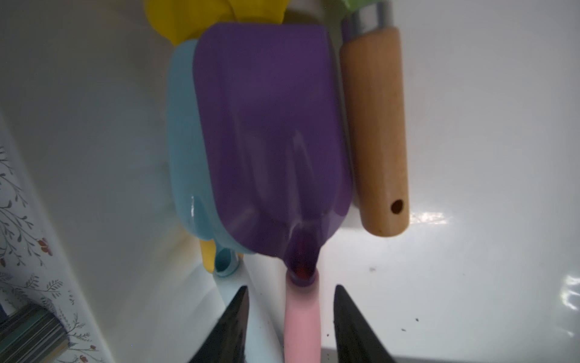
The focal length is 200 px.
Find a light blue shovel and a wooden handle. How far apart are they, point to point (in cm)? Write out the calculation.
Light blue shovel: pixel (182, 142), depth ≈ 9.3 cm
Wooden handle: pixel (374, 125), depth ≈ 7.6 cm
Difference across the image ≈ 8.1 cm
Depth difference = 9.3 - 7.6 = 1.7 cm
Total distance = √(difference across the image² + depth difference²) = √(8.1² + 1.7²) = 8.3 cm
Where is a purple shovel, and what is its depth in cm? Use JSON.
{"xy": [270, 142], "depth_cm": 7.5}
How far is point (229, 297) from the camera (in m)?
0.109
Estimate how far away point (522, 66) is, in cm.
8.4
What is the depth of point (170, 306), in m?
0.115
